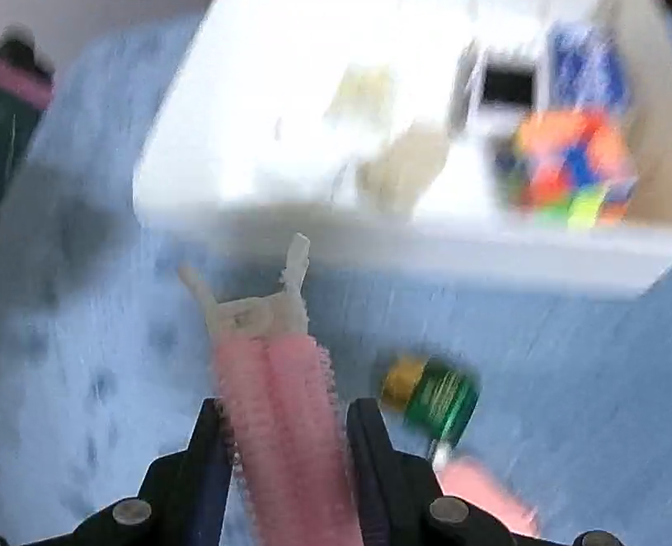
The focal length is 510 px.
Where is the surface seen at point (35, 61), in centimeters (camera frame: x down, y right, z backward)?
(-29.4, -40.3, -56.5)

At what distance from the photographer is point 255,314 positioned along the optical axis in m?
0.122

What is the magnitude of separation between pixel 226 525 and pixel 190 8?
1431 mm

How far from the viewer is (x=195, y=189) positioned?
1.056 feet

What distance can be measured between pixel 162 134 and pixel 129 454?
0.199m

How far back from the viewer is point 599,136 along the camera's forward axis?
0.238m

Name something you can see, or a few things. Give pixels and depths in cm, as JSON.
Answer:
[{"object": "pink roller", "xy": [297, 491], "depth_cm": 10.5}]

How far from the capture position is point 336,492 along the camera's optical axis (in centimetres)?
10.6

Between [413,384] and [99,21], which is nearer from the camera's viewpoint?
[413,384]

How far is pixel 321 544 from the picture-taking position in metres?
0.104

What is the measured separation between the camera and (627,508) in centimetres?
20.9

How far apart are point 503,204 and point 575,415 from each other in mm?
130

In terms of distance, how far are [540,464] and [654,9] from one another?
10.65 inches

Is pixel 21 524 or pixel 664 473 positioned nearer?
pixel 664 473

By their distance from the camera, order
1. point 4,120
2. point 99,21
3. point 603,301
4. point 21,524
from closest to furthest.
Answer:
point 603,301 → point 21,524 → point 4,120 → point 99,21

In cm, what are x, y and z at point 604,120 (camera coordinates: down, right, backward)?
(-8.3, 14.8, -24.1)

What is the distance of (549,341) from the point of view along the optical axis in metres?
0.257

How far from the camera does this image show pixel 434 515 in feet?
0.249
